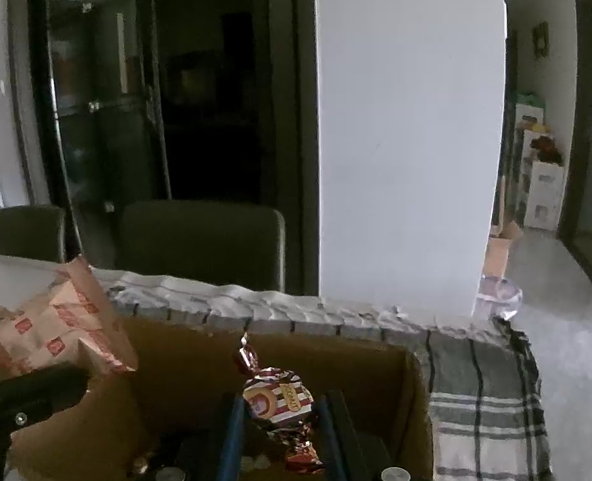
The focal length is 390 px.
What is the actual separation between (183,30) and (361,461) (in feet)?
5.389

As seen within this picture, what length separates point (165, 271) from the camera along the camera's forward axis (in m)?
0.704

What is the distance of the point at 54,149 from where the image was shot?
5.538 feet

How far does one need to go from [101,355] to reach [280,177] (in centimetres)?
138.4

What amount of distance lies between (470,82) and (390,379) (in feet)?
3.618

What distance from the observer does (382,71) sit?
3.658 ft

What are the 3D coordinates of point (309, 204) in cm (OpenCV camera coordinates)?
(4.8, -12.7, 135.3)

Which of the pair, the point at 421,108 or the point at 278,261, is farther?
the point at 421,108

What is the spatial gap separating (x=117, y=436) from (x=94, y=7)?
181.7 cm

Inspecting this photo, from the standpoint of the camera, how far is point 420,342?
18.80 inches

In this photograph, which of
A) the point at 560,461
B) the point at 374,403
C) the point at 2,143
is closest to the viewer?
the point at 374,403

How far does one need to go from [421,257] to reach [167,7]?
1.387 m

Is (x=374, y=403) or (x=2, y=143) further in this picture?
(x=2, y=143)

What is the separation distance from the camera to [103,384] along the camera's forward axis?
0.847ft

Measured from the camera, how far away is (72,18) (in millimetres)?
1406

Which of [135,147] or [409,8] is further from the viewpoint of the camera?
[135,147]

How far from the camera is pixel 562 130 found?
2714 millimetres

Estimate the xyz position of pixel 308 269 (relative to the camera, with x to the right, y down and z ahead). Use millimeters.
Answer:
(47, 106, 1447)

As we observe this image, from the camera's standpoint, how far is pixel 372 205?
4.231ft

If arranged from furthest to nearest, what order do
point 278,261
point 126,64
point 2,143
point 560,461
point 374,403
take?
1. point 2,143
2. point 126,64
3. point 560,461
4. point 278,261
5. point 374,403

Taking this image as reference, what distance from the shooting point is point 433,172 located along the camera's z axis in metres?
1.192

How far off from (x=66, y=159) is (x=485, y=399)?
2019 millimetres

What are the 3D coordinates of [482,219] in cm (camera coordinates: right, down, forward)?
(62.2, -8.7, 120.3)
